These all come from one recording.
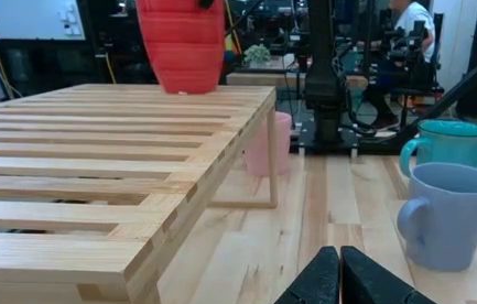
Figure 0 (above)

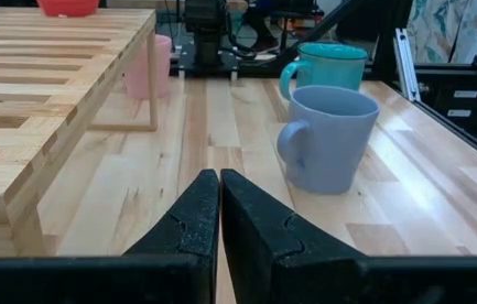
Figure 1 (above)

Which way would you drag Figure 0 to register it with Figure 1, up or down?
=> up
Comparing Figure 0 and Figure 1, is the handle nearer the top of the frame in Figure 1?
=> yes
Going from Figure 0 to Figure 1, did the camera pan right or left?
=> right
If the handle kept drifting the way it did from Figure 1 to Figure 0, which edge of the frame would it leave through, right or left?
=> right
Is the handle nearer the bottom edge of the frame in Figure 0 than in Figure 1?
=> yes
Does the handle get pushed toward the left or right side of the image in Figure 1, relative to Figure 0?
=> left
